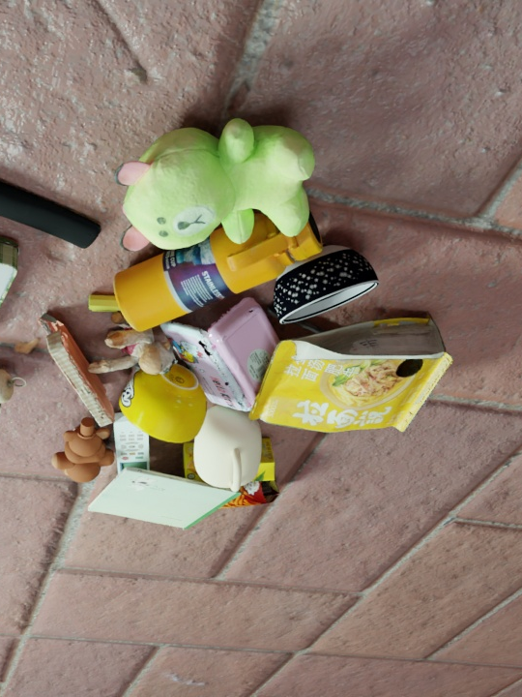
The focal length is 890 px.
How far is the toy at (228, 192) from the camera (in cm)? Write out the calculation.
Edges: (117, 178), (315, 159)
Physical size ≈ 20.0 cm
Size in the image = √((315 − 117)² + (178 − 159)²) = 199 px
Depth = focal length × physical size ÷ size in the image = 890 × 20.0 ÷ 199 = 89.4 cm
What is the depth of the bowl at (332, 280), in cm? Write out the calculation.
Edges: (273, 310), (369, 262)
Physical size ≈ 12.4 cm
Size in the image = √((369 − 273)² + (310 − 262)²) = 107 px
Depth = focal length × physical size ÷ size in the image = 890 × 12.4 ÷ 107 = 103.1 cm
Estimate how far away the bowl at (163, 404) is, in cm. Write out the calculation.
Edges: (118, 403), (207, 403)
Physical size ≈ 11.7 cm
Size in the image = 207 − 118 = 89 px
Depth = focal length × physical size ÷ size in the image = 890 × 11.7 ÷ 89 = 117.0 cm
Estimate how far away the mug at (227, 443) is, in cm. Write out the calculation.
Edges: (227, 407), (227, 489)
Physical size ≈ 11.5 cm
Size in the image = 489 − 407 = 82 px
Depth = focal length × physical size ÷ size in the image = 890 × 11.5 ÷ 82 = 124.8 cm
